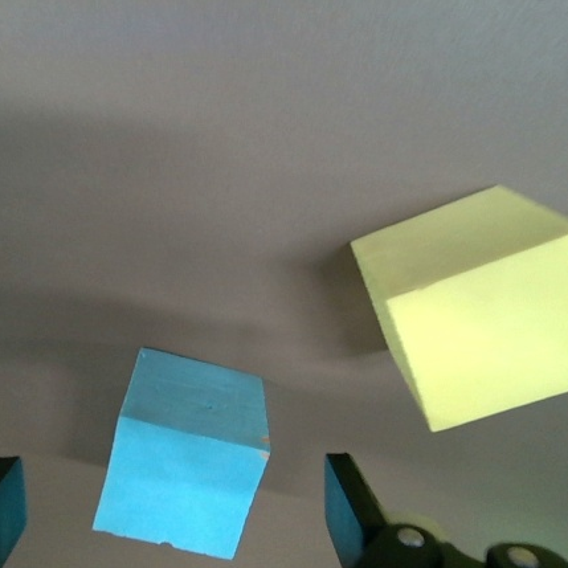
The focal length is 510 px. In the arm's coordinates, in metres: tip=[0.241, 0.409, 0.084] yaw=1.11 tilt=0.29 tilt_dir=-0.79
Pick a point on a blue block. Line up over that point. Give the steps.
Blue block: pixel (189, 448)
Spot straight below the gripper: (203, 328)
Error right in the picture ≈ 0.001 m
Error up in the picture ≈ -0.018 m
Picture right, in the arm's axes = (cos(yaw), sin(yaw)) = (cos(1.11), sin(1.11)) = (0.445, 0.896)
Picture up, in the arm's axes = (-sin(yaw), cos(yaw)) = (-0.896, 0.445)
Move = error right × picture right + error up × picture up = 0.001 × (0.445, 0.896) + (-0.018) × (-0.896, 0.445) = (0.017, -0.007) m
New position = tip + move = (0.241, 0.409) + (0.017, -0.007) = (0.258, 0.402) m
Length of the move = √(0.017² + (-0.007)²) = 0.018 m
Lined up to begin with (within 0.02 m)? 0.018 < 0.02, so yes
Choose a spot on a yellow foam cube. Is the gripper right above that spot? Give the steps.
Yellow foam cube: pixel (481, 286)
Spot straight below the gripper: (203, 328)
Error right in the picture ≈ 0.098 m
Error up in the picture ≈ 0.050 m
Picture right, in the arm's axes = (cos(yaw), sin(yaw)) = (cos(1.11), sin(1.11)) = (0.445, 0.896)
Picture up, in the arm's axes = (-sin(yaw), cos(yaw)) = (-0.896, 0.445)
Move = error right × picture right + error up × picture up = 0.098 × (0.445, 0.896) + 0.050 × (-0.896, 0.445) = (-0.001, 0.110) m
New position = tip + move = (0.241, 0.409) + (-0.001, 0.110) = (0.240, 0.519) m
Length of the move = √((-0.001)² + 0.110²) = 0.110 m
Lined up (within 0.02 m)? 0.110 ≥ 0.02, so no
